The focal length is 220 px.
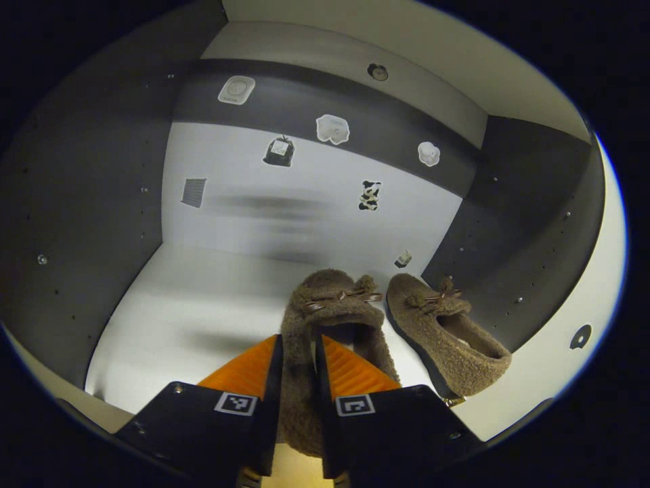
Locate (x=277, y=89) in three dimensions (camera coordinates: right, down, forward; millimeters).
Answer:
(-53, -222, 202)

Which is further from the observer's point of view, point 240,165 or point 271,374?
point 240,165

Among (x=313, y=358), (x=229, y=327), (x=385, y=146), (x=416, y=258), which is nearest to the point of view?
(x=313, y=358)

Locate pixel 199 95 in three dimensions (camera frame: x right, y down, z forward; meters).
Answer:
(-0.152, -0.218, 0.177)

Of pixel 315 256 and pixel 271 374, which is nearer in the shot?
pixel 271 374

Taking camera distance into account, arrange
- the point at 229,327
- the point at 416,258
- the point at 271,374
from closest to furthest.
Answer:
the point at 271,374 < the point at 229,327 < the point at 416,258

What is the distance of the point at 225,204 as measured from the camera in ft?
0.87

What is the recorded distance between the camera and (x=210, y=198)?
0.845 feet

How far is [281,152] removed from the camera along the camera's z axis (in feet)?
0.82

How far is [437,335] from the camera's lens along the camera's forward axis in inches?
7.54

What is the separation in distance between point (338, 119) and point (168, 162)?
0.771 feet

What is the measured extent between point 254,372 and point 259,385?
1.3 cm

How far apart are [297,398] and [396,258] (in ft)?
1.13

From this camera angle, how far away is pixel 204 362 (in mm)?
146

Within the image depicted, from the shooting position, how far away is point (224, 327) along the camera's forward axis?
0.635ft

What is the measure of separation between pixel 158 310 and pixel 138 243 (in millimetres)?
98

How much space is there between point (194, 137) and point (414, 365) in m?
0.45

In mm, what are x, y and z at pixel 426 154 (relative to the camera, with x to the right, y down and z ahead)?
(164, -159, 289)

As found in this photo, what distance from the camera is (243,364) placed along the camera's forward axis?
98 millimetres

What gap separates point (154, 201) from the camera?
0.711ft

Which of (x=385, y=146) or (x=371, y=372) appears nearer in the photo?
(x=371, y=372)

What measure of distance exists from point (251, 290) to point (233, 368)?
0.17 m

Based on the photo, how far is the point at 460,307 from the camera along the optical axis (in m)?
0.21
